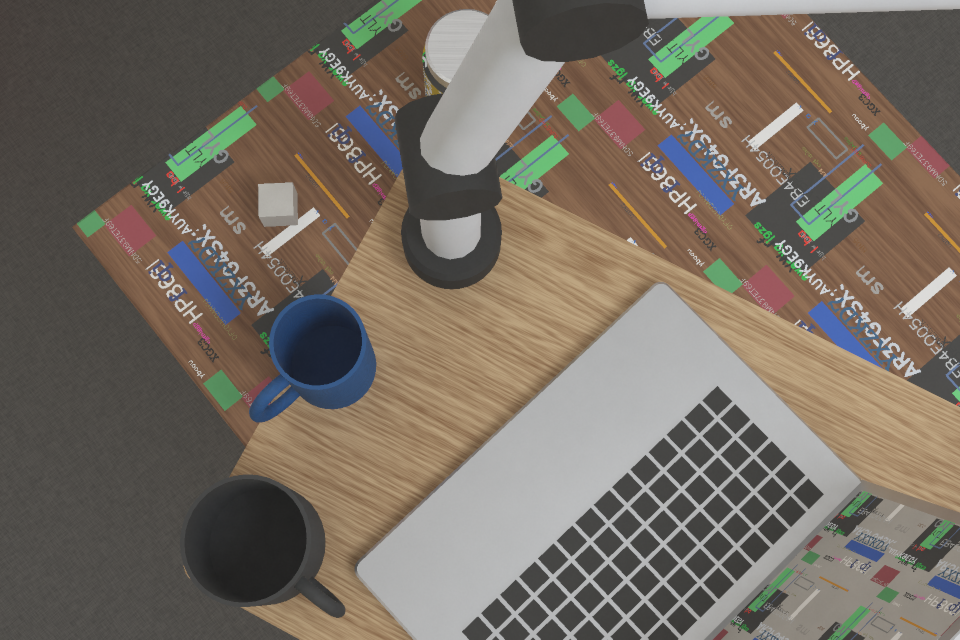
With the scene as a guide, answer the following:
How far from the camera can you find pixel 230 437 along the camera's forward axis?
1726 mm

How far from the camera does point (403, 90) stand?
1.008 meters

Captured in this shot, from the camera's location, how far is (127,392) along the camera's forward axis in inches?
68.42

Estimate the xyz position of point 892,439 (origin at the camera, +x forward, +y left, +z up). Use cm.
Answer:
(95.2, -31.3, -9.1)

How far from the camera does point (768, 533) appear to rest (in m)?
0.924

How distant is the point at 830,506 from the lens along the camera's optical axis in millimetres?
930

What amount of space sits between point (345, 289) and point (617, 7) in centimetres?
47.5

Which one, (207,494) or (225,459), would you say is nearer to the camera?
(207,494)

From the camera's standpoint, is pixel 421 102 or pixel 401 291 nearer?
pixel 421 102

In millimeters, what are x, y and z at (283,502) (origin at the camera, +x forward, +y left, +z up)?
(934, 146, -136)

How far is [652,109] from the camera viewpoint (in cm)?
100.6

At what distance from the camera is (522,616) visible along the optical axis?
0.910 metres

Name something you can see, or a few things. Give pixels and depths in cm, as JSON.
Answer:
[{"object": "mug", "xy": [255, 545], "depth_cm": 92.8}]

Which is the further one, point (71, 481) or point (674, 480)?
point (71, 481)

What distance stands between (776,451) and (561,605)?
197mm

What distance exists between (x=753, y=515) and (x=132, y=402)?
1.058 meters

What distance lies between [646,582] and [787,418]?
6.41 inches

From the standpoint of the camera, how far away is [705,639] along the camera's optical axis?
0.908 m
